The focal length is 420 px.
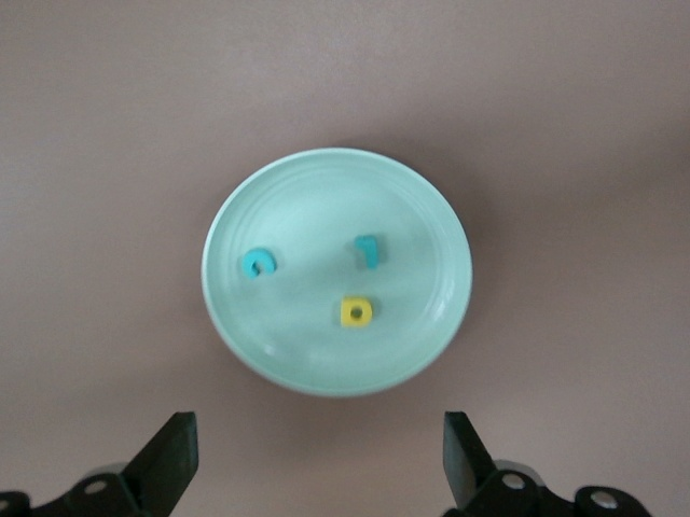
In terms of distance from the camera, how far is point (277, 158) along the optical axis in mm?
299

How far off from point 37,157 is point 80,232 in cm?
5.8

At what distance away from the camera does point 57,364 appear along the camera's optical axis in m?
0.357

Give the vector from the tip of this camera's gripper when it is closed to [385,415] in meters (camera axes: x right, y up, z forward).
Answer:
(0.044, -0.077, 0.218)

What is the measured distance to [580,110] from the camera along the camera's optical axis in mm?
290

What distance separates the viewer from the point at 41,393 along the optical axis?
36.8 centimetres

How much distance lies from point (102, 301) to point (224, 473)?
203 millimetres

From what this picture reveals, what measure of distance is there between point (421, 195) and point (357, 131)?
0.207ft

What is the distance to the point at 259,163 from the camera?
300mm

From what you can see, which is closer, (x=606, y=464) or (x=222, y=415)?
(x=222, y=415)

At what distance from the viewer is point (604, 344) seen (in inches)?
14.14

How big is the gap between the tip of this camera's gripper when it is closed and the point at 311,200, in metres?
0.177

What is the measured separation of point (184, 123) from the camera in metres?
0.289

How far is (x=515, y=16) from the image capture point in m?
0.269

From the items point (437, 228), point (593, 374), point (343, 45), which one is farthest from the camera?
point (593, 374)

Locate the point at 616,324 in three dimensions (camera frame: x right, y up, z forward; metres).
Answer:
(0.228, -0.052, 0.352)

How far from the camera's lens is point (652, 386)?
376 mm

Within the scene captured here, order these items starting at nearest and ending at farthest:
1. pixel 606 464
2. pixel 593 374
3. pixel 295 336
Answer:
pixel 295 336 → pixel 593 374 → pixel 606 464

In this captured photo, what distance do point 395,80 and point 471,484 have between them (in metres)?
0.249

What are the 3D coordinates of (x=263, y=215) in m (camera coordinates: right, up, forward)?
(-0.062, 0.035, 0.305)

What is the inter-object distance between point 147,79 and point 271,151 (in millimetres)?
93

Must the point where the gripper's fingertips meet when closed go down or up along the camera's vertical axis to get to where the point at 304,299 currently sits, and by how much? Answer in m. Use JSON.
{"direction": "up", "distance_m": 0.033}

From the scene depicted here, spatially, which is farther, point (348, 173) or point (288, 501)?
point (288, 501)

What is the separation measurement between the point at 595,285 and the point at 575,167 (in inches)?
4.02

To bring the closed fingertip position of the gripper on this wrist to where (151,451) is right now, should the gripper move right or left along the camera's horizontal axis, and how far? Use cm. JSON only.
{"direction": "left", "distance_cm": 4.7}

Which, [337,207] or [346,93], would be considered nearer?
[346,93]

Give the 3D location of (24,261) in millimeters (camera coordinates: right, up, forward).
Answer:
(-253, 2, 323)
